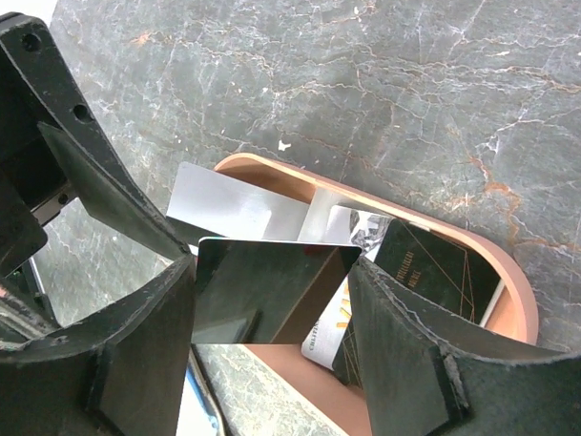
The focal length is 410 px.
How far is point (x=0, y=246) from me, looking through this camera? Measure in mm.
183mm

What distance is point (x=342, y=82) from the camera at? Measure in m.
0.248m

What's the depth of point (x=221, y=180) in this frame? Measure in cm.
24.8cm

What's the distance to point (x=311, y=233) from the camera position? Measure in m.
0.235m

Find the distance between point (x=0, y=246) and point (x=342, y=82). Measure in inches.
7.8in

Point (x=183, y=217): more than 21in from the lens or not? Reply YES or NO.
NO

